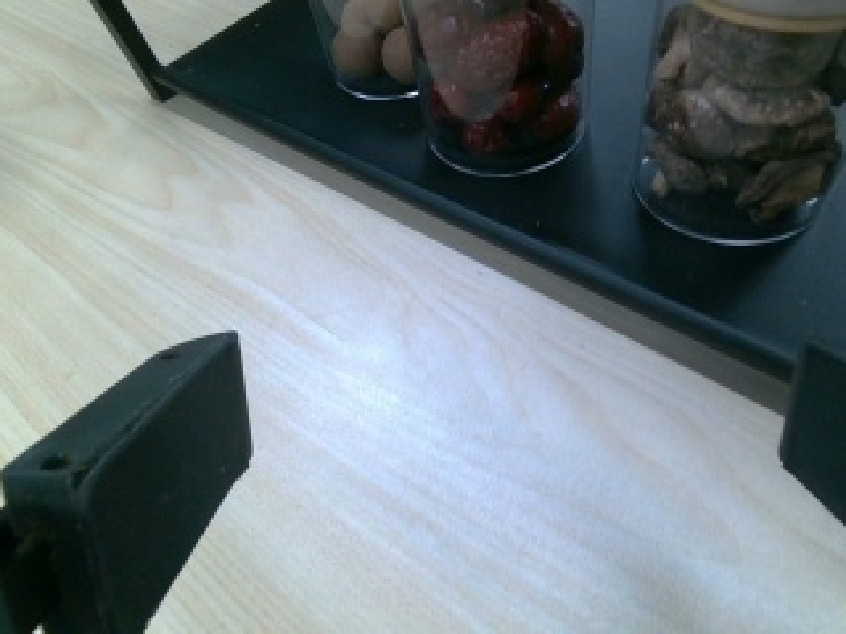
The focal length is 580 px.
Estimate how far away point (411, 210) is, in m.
0.225
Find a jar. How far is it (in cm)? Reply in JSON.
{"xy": [498, 48], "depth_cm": 18.0}
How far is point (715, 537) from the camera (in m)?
0.144
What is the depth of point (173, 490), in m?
0.073
